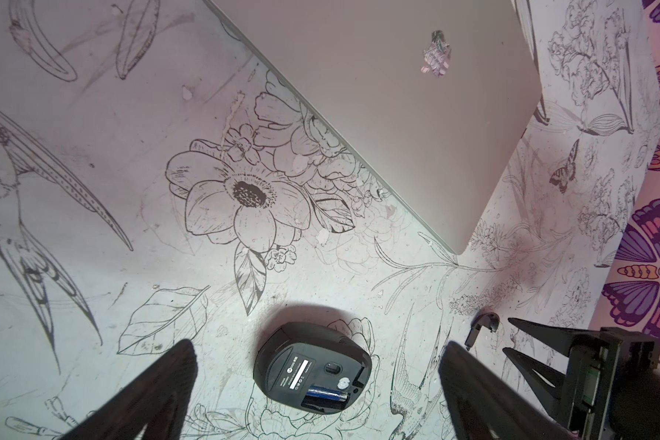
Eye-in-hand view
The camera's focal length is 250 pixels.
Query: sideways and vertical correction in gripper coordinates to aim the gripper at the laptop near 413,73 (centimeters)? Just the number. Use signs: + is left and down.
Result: -7.8, -9.3
